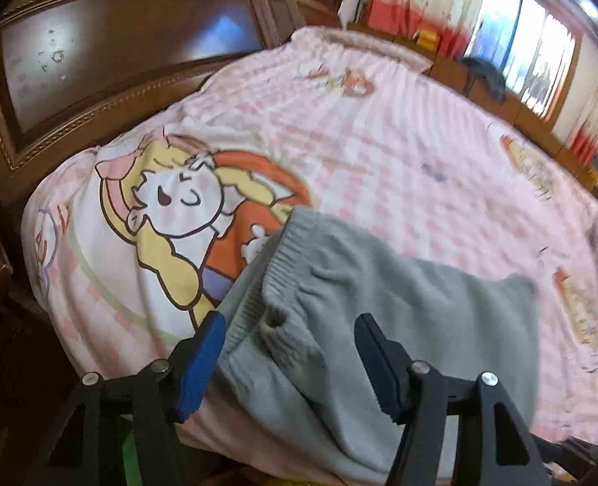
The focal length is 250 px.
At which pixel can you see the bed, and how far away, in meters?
(381,143), 0.396 meters

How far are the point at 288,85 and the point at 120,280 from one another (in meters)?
0.491

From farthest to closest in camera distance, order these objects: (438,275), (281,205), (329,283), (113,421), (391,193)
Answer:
(391,193), (281,205), (438,275), (329,283), (113,421)

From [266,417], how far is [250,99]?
1.437ft

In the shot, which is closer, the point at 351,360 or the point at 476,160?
the point at 351,360

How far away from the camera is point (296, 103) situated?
1.389ft

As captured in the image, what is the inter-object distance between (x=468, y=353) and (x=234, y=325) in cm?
18.5

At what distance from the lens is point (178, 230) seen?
193mm

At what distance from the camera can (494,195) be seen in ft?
1.317

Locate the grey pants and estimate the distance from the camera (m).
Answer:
(360,299), 0.161 m

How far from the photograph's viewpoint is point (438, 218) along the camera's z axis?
29.6cm

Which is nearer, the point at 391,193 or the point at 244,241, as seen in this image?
the point at 244,241

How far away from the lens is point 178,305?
0.514 ft

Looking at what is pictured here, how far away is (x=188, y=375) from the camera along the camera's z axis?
0.069 meters

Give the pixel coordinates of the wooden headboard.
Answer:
[104, 61]

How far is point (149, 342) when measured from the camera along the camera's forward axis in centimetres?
13.9

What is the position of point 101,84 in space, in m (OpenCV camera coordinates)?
(-0.283, -0.238, 0.227)

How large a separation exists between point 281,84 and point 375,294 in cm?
47.8

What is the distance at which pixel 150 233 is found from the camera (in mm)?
175

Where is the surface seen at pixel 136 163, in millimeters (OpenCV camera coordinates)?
(-176, -89, 223)
